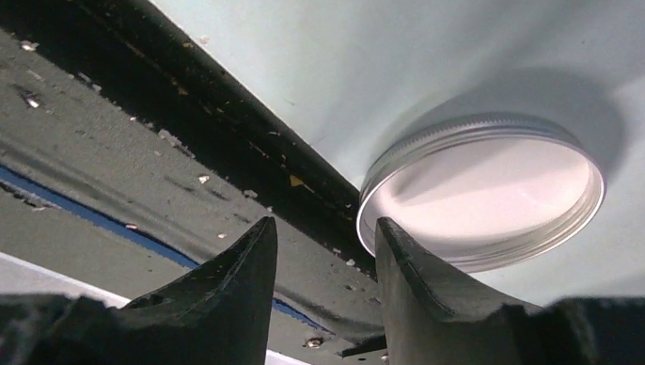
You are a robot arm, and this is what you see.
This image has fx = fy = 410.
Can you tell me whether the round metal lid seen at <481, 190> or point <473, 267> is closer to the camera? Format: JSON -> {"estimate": "round metal lid seen at <481, 190>"}
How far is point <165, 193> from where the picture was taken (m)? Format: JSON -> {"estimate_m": 0.152}
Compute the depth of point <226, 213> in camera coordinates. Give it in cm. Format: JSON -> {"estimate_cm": 16.2}
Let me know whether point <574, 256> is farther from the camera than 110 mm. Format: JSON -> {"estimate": true}
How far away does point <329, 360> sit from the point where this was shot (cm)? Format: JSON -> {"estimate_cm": 30.7}
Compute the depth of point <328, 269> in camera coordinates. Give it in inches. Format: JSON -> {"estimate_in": 7.8}
